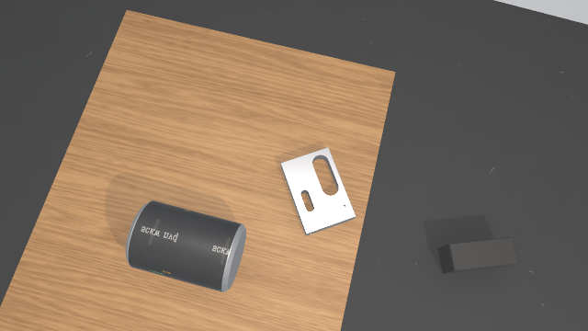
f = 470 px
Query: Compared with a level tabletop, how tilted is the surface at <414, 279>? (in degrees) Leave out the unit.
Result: 0
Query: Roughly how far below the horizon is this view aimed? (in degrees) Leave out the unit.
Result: 73
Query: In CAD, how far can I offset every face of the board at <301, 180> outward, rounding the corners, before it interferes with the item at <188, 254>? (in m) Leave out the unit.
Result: 0.064
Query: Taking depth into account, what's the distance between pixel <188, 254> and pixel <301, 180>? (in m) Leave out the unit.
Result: 0.158
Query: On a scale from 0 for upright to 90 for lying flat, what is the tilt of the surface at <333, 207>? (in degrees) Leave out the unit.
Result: 90
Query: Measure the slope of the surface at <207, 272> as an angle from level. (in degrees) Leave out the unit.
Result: 39
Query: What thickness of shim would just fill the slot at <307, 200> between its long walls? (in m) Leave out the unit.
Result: 0.010
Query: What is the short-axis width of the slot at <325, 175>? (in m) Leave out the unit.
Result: 0.020
